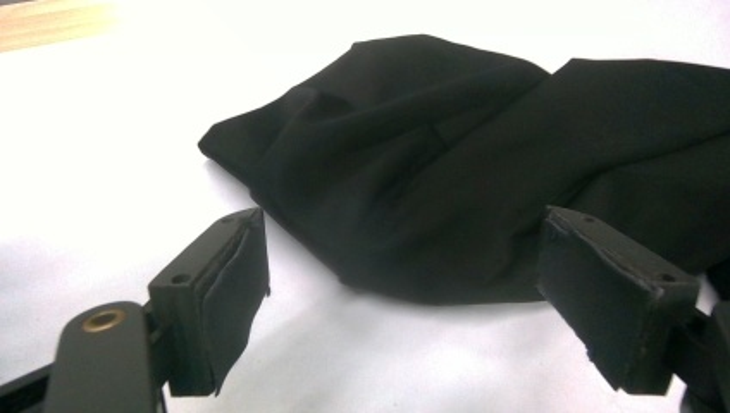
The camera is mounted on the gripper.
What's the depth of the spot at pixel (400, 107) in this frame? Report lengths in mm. About 185 millimetres from the camera.
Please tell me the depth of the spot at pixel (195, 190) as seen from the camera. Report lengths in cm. It's roughly 16.7 centimetres from the lens.
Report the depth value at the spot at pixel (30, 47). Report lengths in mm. Depth: 209 millimetres.
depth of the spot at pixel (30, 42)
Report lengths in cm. I'd estimate 21.2 centimetres.
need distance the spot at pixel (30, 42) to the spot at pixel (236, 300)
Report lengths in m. 0.240 metres or so.
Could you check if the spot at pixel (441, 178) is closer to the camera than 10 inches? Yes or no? yes
